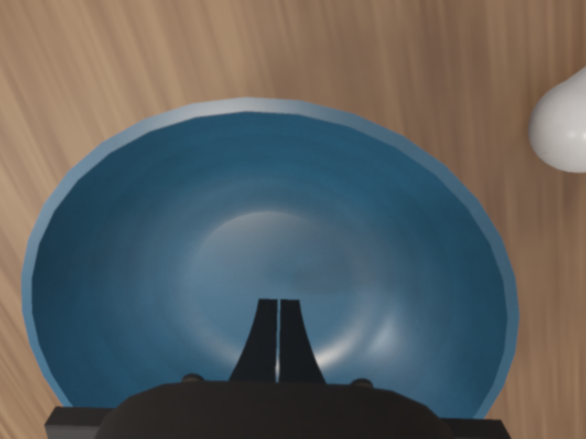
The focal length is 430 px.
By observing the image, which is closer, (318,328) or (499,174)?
(499,174)

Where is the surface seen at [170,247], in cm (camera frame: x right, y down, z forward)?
(-4.3, 1.0, 14.8)

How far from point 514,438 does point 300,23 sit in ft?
0.607

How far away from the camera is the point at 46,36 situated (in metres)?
0.126

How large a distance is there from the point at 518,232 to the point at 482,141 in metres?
0.035

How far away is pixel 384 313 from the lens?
0.154 m

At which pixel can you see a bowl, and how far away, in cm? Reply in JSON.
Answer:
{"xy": [267, 224], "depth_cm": 14.4}

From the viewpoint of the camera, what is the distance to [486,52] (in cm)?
12.5

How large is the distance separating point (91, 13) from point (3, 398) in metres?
0.170

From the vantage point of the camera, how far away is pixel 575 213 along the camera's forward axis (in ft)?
0.472

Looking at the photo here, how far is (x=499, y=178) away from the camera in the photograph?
14.0 cm

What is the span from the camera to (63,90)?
0.434 ft

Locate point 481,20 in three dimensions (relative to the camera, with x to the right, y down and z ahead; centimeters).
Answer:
(5.2, -5.5, 12.2)

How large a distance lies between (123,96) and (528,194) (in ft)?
0.437

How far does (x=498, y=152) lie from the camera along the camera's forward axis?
13.7 centimetres

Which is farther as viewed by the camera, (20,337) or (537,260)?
(20,337)

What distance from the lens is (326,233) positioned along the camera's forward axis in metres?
0.145
